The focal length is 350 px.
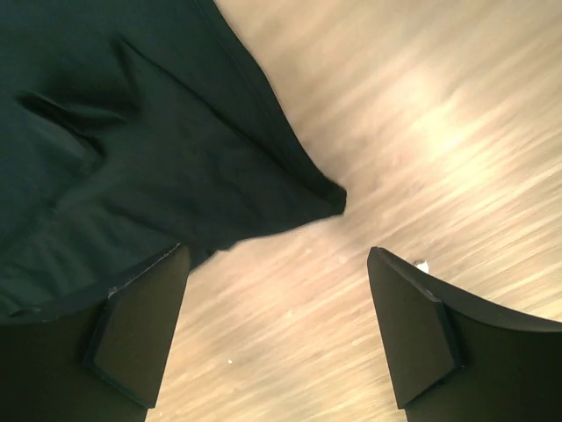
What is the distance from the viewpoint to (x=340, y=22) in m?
0.21

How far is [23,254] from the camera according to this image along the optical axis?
309mm

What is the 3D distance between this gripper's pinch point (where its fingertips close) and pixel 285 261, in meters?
0.12

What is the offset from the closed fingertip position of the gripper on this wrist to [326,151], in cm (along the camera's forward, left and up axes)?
(8.8, -3.3, 5.9)

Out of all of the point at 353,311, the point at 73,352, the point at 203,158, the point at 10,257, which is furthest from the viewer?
the point at 10,257

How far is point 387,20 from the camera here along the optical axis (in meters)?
0.21

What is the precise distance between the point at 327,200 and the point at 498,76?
5.08 inches

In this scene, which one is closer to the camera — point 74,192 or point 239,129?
point 239,129

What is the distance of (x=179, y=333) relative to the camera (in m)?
0.31

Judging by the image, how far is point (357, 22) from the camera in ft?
0.69

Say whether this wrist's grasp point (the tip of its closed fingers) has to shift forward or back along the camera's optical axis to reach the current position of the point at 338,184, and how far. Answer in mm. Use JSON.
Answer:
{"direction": "forward", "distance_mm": 94}

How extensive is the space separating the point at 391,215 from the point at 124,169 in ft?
0.66

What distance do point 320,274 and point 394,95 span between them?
0.14m

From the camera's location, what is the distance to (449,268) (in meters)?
0.25

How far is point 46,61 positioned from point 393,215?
0.27 m

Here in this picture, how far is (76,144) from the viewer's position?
25.4 cm

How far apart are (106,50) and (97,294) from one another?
0.21 metres

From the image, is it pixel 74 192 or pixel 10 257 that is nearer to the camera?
pixel 74 192

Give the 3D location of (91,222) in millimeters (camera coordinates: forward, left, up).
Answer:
(282, 157, -10)

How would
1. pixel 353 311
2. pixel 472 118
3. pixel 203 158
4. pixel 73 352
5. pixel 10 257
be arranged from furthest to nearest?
pixel 10 257 → pixel 353 311 → pixel 203 158 → pixel 472 118 → pixel 73 352

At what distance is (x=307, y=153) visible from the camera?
24.0 centimetres

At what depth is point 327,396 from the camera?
12.15 inches

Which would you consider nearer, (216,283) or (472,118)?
(472,118)

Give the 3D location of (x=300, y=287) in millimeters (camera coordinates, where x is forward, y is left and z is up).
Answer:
(276, -15, -62)

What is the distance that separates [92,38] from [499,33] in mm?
260

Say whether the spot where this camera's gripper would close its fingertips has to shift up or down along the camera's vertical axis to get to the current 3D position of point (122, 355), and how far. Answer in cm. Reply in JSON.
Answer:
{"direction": "down", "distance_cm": 2.0}

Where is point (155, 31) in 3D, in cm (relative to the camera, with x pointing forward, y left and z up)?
(22.8, 8.5, 12.0)
